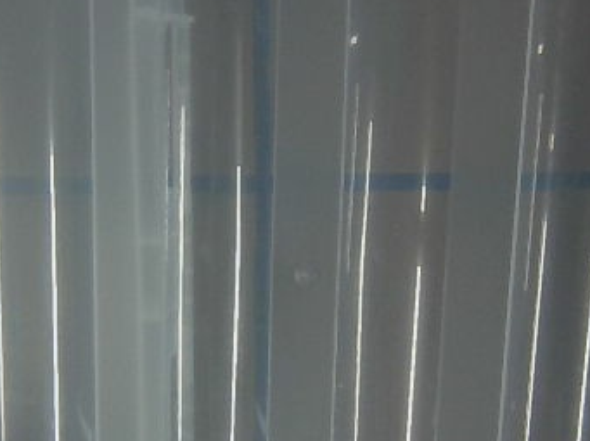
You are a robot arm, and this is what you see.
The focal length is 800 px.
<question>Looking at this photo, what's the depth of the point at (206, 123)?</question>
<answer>45.0 cm</answer>
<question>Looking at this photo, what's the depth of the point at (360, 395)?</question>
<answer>48.2 cm</answer>
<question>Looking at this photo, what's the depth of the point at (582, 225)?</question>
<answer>47.5 cm</answer>
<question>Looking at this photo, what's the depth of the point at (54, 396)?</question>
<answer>46.0 cm</answer>
